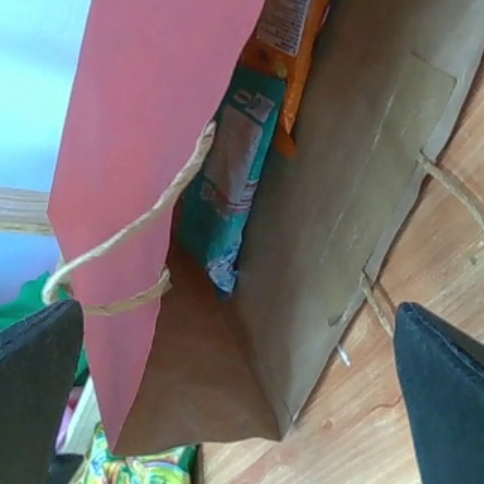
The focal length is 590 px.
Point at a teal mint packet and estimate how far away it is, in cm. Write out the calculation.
Location: (216, 200)
Opposite edges: (202, 264), (253, 70)
Span in pixels = √((253 − 202)² + (264 − 70)²) = 201 px
Actual span ≈ 14.9 cm
Distance = focal length × actual span ÷ span in pixels = 590 × 14.9 ÷ 201 = 43.7 cm
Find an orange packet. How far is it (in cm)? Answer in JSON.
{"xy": [280, 45], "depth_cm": 38.5}
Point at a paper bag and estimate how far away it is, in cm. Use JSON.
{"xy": [200, 364], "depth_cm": 39.3}
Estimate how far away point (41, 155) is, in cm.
69.7
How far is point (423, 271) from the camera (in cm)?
29.3
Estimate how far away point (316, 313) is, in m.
0.36
